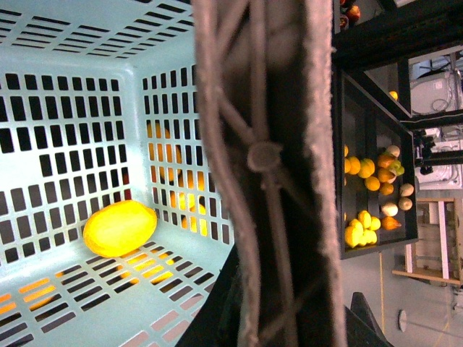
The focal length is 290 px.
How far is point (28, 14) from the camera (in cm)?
18.4
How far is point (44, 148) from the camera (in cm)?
27.5
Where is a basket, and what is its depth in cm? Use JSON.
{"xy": [98, 116], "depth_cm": 30.5}
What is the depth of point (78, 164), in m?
0.30
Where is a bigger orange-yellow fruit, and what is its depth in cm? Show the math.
Pixel: (119, 228)
Endpoints: (87, 244), (154, 211)
Apparent size = √((154 − 87)² + (244 − 211)²) = 75 px
Physical size ≈ 7.9 cm
Depth = focal length × physical size / apparent size = 290 × 7.9 / 75 = 30.5 cm
